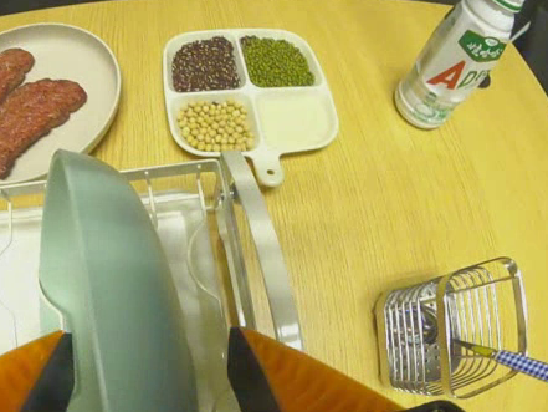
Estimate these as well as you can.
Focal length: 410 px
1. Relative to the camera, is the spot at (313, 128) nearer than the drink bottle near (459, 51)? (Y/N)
N.
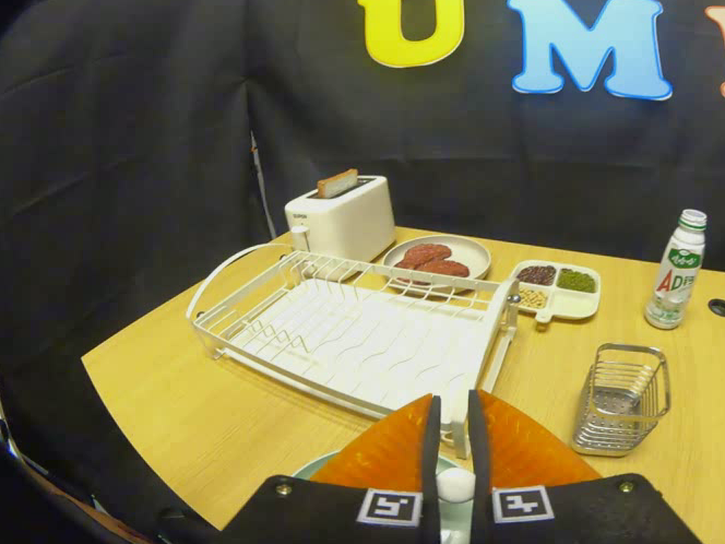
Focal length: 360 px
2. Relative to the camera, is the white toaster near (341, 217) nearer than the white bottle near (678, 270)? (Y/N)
N.
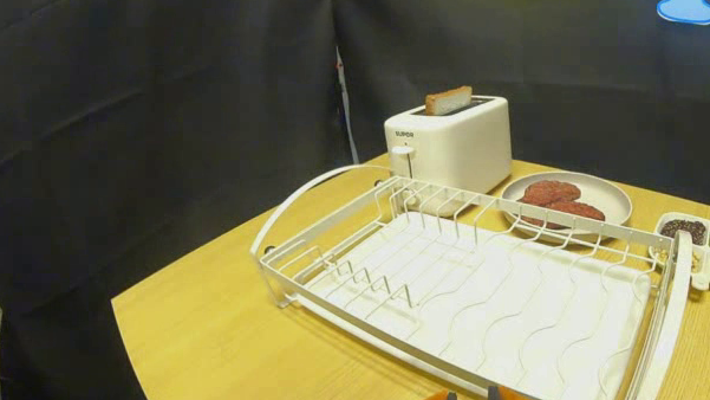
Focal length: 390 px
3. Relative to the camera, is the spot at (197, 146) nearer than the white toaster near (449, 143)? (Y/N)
N.
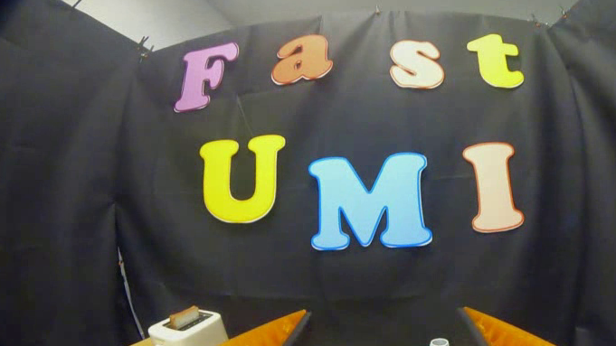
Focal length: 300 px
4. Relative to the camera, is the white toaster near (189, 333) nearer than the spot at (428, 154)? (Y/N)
Y.
